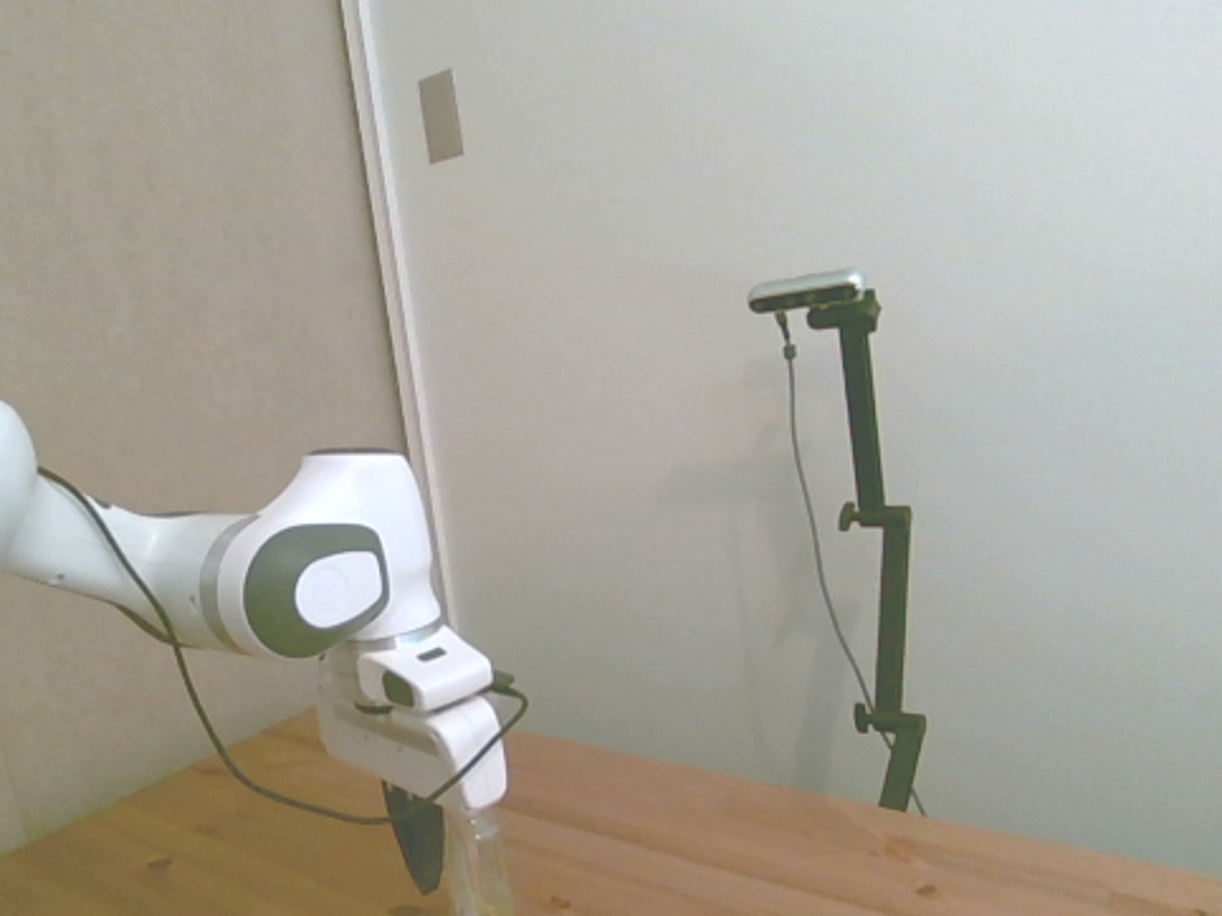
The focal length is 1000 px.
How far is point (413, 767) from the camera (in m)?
0.72
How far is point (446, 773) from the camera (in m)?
0.69
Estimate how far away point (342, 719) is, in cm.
79.1
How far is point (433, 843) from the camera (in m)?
0.77
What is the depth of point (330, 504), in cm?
65.7
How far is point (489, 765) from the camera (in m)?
0.69
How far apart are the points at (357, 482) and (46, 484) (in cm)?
19.2
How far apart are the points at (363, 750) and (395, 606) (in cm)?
14.3
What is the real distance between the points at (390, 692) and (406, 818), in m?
0.13
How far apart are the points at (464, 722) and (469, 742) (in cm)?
1.4
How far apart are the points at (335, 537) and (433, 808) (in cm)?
24.1
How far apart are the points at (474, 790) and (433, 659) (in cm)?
9.4
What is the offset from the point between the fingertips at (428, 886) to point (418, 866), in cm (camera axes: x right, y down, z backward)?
-0.7, -2.1, 1.8
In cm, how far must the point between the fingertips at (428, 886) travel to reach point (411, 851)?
3.7
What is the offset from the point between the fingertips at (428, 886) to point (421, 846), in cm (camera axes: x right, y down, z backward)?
-0.4, -4.0, 2.9
